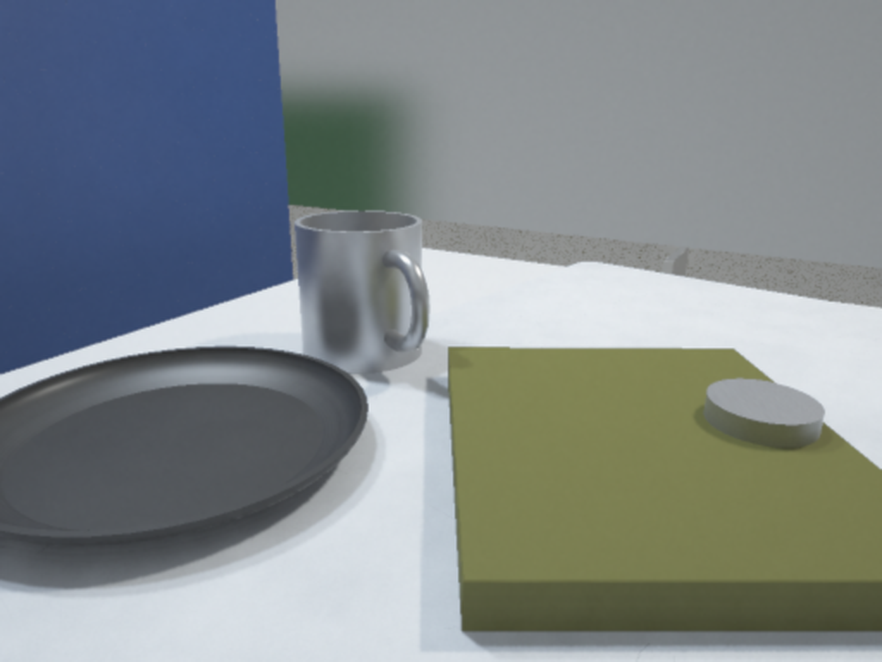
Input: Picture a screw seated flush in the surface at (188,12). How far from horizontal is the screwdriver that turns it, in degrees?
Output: around 0°
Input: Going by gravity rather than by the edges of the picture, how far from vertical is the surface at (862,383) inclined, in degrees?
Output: around 90°
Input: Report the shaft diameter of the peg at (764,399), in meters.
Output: around 0.05 metres
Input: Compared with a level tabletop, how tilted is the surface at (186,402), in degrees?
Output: around 0°
